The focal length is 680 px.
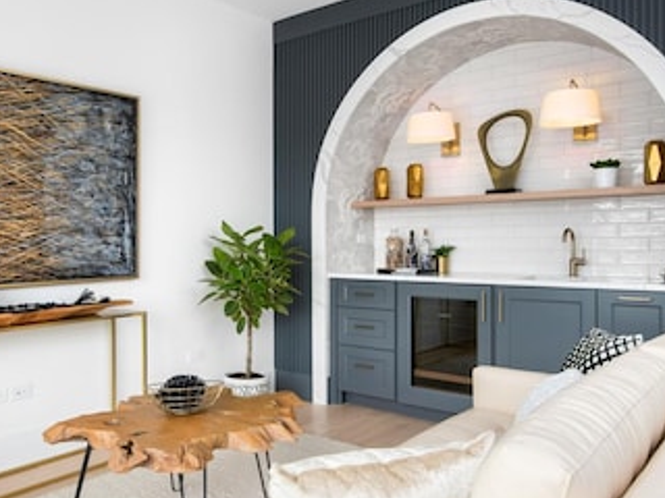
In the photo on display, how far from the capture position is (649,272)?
4182 mm

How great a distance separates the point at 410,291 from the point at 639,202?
4.54 feet

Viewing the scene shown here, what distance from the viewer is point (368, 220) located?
17.1 feet

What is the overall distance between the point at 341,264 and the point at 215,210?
0.99 m

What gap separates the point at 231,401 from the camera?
2.68 meters

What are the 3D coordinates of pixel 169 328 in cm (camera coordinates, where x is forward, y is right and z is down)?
(415, -102, 50)

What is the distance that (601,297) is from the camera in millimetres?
3757

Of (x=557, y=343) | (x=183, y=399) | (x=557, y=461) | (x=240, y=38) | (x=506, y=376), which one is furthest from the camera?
(x=240, y=38)

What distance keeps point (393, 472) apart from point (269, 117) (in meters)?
4.13

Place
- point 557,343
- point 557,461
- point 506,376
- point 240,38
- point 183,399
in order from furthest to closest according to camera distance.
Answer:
point 240,38, point 557,343, point 506,376, point 183,399, point 557,461

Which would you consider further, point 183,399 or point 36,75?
point 36,75

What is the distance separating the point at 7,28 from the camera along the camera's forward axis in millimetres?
3216

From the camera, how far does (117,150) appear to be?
12.3 ft

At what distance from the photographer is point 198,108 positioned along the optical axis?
4.36 meters

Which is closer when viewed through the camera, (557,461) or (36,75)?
(557,461)

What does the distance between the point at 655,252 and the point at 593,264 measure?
34cm

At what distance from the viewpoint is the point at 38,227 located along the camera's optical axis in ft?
10.9

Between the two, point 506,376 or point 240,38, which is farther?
point 240,38

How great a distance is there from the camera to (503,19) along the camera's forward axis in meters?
4.08

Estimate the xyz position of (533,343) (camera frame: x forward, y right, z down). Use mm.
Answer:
(3966, 1091, 529)

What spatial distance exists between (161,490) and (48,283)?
3.96 ft

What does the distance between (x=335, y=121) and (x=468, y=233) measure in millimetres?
1189

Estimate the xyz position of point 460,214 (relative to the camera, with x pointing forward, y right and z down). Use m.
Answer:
(4.87, 0.86, -0.23)
